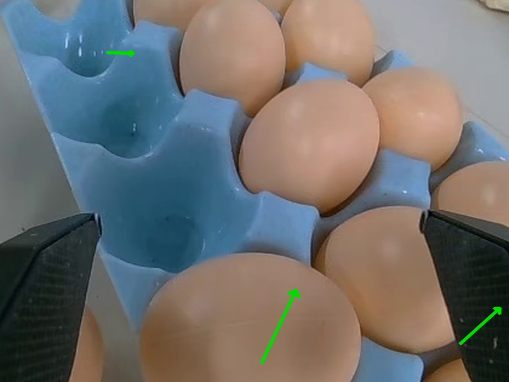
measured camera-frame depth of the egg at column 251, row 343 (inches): 3.8
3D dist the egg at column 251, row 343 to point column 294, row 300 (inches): 0.5
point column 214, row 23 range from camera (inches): 6.4
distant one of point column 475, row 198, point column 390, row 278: point column 475, row 198
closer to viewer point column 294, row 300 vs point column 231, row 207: point column 294, row 300
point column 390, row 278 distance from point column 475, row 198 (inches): 1.8
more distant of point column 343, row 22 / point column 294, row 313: point column 343, row 22
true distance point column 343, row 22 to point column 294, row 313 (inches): 4.9
